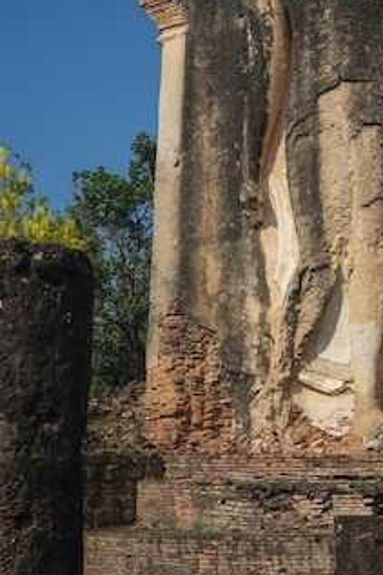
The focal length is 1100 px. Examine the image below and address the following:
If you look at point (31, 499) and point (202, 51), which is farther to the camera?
point (202, 51)

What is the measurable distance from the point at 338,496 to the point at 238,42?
7602 millimetres

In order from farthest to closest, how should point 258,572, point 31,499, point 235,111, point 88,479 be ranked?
point 235,111 > point 88,479 > point 258,572 > point 31,499

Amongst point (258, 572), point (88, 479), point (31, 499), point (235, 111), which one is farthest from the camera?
point (235, 111)

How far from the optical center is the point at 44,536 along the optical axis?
18.7ft

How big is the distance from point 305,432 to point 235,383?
53.8 inches

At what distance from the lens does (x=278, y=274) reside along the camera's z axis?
15.9 metres

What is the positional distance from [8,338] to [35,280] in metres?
0.34

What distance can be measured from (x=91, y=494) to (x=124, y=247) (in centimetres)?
1456

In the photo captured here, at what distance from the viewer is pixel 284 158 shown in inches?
633

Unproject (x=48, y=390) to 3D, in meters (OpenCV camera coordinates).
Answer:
(-0.75, 0.54, 5.79)

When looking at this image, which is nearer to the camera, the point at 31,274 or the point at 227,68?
the point at 31,274

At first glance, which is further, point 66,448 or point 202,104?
point 202,104

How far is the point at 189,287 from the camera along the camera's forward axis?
16.4 m

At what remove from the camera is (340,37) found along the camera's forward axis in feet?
49.8

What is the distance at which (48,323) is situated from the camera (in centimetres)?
581

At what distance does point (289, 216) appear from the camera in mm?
15964

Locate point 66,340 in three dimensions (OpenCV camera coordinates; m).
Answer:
(-0.67, 0.28, 5.91)

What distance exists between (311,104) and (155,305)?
12.5 ft

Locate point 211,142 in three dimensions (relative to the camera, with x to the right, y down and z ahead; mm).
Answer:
(306, -2227, 16784)

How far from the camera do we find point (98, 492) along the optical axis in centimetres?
1417

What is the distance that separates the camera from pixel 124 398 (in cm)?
1757

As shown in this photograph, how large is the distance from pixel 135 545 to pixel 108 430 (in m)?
4.45
